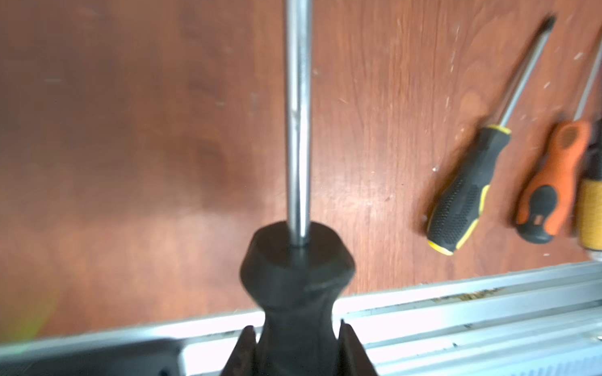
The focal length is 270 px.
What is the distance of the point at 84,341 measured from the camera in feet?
0.533

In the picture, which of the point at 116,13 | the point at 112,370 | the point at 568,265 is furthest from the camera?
the point at 568,265

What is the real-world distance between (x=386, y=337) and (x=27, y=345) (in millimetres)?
234

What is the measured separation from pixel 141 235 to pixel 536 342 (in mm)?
351

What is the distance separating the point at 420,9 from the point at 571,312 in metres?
0.304

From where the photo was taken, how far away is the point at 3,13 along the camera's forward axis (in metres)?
0.120

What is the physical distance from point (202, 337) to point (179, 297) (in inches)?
1.30

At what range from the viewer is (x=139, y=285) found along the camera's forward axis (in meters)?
0.170

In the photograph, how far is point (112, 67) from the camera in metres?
0.135

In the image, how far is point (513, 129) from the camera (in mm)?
192

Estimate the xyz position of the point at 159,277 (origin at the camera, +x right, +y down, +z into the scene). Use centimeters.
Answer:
(-8.8, 5.2, 17.1)

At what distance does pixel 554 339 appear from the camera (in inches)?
10.48

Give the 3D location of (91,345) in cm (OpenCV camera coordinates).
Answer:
(-12.4, 8.7, 16.3)

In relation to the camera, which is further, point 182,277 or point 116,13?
point 182,277

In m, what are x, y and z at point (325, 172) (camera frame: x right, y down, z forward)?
(0.016, -0.009, 0.174)

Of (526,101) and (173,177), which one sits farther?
(526,101)

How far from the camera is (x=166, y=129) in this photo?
0.148 m

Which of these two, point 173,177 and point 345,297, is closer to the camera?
point 173,177

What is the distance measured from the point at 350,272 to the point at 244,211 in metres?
0.109

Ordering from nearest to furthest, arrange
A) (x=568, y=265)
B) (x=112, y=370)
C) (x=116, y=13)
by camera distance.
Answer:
(x=116, y=13), (x=112, y=370), (x=568, y=265)

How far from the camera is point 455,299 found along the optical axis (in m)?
0.230

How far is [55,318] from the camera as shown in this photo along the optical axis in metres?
0.165

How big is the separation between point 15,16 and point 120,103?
0.171 ft
